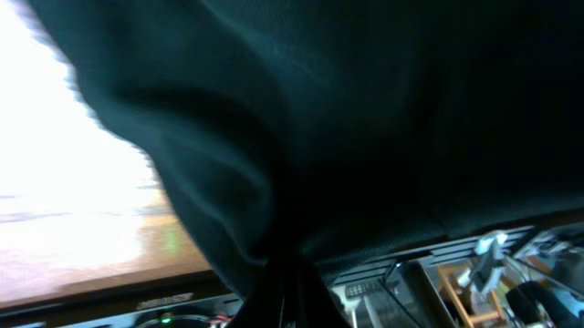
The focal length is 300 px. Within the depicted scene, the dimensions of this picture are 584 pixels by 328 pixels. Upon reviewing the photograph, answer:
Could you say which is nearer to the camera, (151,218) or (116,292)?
(151,218)

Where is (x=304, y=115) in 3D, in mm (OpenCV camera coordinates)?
(6, -25, 151)

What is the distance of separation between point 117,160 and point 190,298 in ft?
0.484

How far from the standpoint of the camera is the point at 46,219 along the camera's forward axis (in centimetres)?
18.3

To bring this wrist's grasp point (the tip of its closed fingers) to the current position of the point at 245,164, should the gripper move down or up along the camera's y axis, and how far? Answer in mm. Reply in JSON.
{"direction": "up", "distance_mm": 34}

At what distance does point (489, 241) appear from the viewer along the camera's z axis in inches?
12.35

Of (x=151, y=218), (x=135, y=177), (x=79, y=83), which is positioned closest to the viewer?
(x=79, y=83)

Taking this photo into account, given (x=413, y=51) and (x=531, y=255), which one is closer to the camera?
(x=413, y=51)

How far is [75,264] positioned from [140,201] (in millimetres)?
91

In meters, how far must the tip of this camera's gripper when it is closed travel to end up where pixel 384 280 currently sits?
0.273

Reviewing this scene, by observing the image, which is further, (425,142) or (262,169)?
(425,142)

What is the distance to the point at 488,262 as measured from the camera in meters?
0.331

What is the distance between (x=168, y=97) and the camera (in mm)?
131

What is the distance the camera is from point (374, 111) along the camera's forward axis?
0.160 metres

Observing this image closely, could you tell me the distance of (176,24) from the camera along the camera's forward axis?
119 millimetres

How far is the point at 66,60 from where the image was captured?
0.394 feet

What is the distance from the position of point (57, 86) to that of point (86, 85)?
0.044 ft

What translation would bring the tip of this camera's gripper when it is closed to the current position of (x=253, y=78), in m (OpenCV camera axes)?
(-0.017, -0.073, 0.041)

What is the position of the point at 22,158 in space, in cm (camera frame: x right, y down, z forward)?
(-13.9, -0.3, 15.1)

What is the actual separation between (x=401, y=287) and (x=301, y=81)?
28.2 cm

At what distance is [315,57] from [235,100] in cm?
4.2

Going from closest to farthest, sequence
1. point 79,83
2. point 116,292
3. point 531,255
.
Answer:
point 79,83, point 116,292, point 531,255

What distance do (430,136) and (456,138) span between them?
1.8cm

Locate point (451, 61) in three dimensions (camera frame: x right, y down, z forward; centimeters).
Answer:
(8.5, -5.6, 15.8)

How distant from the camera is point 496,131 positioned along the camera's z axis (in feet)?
0.600

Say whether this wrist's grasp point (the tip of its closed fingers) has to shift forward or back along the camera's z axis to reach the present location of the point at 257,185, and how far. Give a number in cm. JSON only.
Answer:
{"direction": "forward", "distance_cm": 4.4}

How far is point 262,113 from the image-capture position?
145mm
